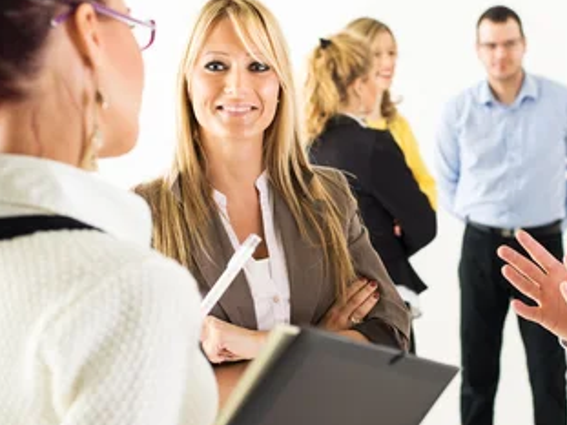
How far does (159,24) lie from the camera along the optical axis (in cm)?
535

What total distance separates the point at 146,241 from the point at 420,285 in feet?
8.56

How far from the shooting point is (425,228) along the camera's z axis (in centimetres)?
341

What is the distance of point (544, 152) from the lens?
4370 millimetres

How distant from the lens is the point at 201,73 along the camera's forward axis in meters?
2.32

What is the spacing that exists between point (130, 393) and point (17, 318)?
0.12 meters

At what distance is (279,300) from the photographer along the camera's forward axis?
2192 mm

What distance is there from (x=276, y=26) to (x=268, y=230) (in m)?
0.47

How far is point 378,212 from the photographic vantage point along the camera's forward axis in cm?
339

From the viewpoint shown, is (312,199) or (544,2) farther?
(544,2)

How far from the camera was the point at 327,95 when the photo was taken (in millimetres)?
3475

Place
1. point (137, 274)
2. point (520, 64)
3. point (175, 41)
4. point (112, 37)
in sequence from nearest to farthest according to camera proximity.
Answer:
point (137, 274) → point (112, 37) → point (520, 64) → point (175, 41)

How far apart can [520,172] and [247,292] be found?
8.10 ft

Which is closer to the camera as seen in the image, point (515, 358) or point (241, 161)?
point (241, 161)

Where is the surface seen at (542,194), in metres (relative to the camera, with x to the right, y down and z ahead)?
(1.11, -0.08, 4.34)

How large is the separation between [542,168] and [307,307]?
2.44 meters

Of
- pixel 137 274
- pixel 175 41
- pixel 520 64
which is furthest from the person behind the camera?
pixel 175 41

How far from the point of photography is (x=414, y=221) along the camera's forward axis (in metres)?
3.38

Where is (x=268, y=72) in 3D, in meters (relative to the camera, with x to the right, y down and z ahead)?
(-0.03, -0.31, 2.31)

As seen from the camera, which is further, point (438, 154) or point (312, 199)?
point (438, 154)

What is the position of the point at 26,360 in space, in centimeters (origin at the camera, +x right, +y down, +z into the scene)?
(-21, 12, 87)

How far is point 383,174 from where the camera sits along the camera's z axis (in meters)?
3.30

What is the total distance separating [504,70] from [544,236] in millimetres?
743
